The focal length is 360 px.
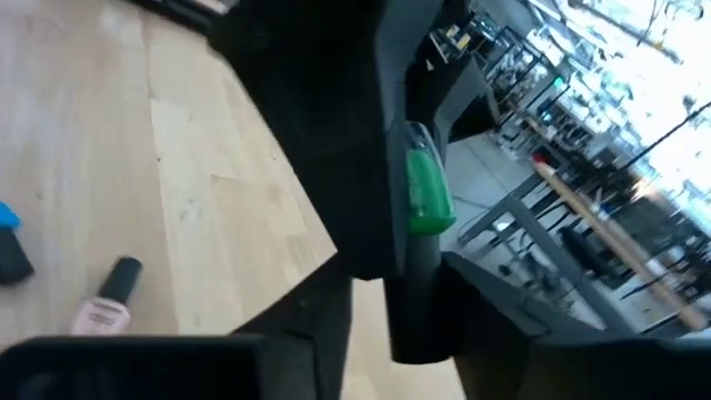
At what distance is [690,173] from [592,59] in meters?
2.04

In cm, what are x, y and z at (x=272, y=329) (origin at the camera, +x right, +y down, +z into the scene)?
(-1.4, 2.2, 6.1)

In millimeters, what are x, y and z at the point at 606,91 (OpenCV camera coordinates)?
(2857, -1270, 4089)

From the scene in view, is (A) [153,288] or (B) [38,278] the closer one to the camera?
(B) [38,278]

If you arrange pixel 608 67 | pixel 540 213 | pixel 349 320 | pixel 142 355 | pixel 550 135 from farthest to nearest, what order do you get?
pixel 550 135 > pixel 608 67 > pixel 540 213 > pixel 349 320 > pixel 142 355

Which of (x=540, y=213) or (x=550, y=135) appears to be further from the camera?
(x=550, y=135)

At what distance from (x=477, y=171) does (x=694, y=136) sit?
1.98 meters

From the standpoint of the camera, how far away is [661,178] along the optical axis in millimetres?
3061

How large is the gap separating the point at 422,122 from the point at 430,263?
0.05 m

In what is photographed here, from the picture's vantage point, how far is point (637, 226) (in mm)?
2793

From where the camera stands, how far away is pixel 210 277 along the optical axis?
26.5cm

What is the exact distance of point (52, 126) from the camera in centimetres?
27.0

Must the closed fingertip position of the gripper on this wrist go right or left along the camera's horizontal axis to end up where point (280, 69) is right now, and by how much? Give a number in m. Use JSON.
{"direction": "left", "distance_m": 0.030}

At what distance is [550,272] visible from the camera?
2.70 meters

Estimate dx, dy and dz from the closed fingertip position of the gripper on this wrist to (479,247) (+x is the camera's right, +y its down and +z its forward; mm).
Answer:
(1009, 357, 2888)

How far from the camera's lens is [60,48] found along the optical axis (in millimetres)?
331

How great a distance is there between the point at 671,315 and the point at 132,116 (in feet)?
9.40

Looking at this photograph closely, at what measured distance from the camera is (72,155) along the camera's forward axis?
26.3 cm

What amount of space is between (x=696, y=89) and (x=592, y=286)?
2568mm

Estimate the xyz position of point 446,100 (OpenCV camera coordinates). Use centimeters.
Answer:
(2.8, -3.2, 11.4)

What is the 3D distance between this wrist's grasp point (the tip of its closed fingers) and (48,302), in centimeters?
19.9

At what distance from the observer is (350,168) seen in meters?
0.09

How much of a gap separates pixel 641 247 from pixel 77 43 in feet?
11.09

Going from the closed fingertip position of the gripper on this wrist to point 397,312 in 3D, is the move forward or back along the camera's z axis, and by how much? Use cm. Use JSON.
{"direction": "back", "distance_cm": 1.9}

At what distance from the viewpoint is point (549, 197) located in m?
2.86

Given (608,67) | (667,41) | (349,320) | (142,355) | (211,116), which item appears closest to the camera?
(142,355)

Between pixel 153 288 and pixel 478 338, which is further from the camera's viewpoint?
pixel 153 288
